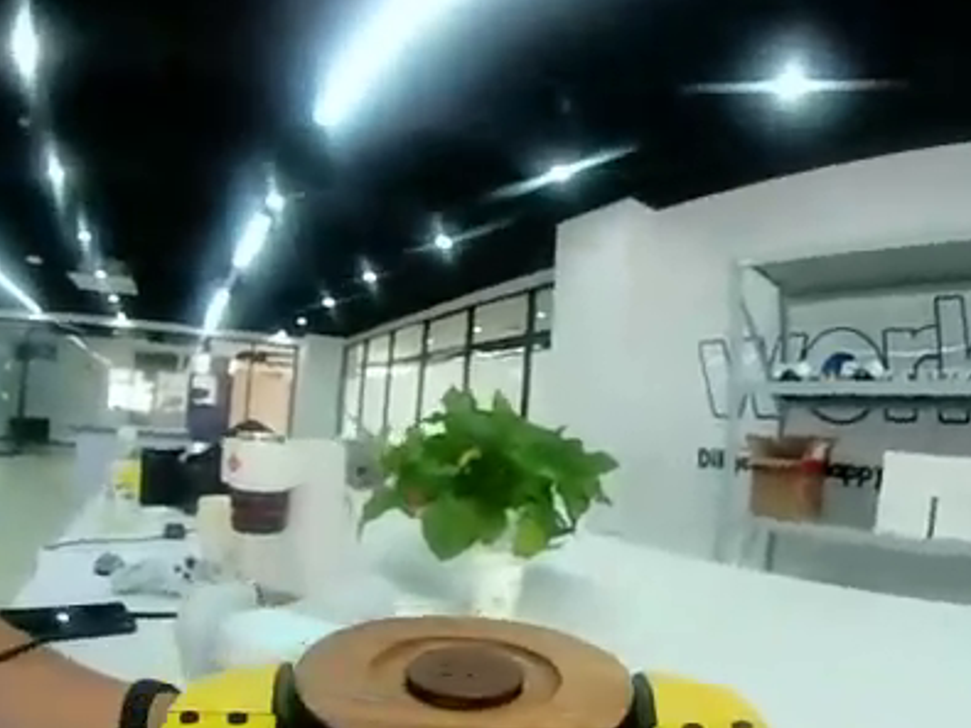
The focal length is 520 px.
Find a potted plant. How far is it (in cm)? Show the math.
Pixel: (497, 488)
Edges: (410, 427), (554, 543)
Apparent span = √((554 − 410)² + (543 − 427)²) = 185 px
Actual span ≈ 27.0 cm
Distance from the camera = focal length × actual span ÷ apparent span = 520 × 27.0 ÷ 185 = 75.9 cm
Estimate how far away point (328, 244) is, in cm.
438.4
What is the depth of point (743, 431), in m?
2.466
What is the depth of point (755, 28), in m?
1.645
